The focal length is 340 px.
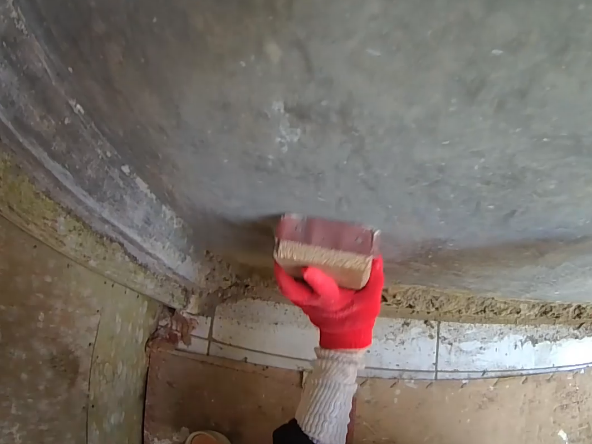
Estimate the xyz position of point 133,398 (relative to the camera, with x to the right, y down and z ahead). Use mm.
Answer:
(-302, 307, 495)

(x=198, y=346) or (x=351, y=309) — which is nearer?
(x=351, y=309)

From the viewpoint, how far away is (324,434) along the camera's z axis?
1.091 feet

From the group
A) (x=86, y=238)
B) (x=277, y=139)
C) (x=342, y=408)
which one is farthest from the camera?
(x=342, y=408)

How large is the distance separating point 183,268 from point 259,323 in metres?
0.176

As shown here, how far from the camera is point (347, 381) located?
375mm

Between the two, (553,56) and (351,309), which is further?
(351,309)

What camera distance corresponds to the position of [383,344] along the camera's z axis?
541 millimetres

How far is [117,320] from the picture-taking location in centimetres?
46.5

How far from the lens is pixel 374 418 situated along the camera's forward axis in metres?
0.493

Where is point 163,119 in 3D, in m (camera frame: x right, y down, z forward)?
(-0.097, -0.069, 0.223)

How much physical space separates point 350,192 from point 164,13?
17.9cm

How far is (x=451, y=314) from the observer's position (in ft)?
1.717

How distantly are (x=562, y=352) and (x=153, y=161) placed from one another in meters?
0.721

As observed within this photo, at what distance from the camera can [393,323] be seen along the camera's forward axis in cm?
55.2

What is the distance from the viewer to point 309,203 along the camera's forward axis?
0.289 meters

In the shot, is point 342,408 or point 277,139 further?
point 342,408

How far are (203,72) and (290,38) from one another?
5.9 centimetres

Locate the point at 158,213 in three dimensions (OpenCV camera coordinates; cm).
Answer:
(-17.0, -0.7, 39.7)

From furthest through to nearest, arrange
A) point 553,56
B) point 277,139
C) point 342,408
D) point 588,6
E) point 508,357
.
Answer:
point 508,357
point 342,408
point 277,139
point 553,56
point 588,6

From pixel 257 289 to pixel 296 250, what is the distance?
299mm

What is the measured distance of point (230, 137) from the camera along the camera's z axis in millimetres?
224

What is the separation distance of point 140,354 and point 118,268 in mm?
256
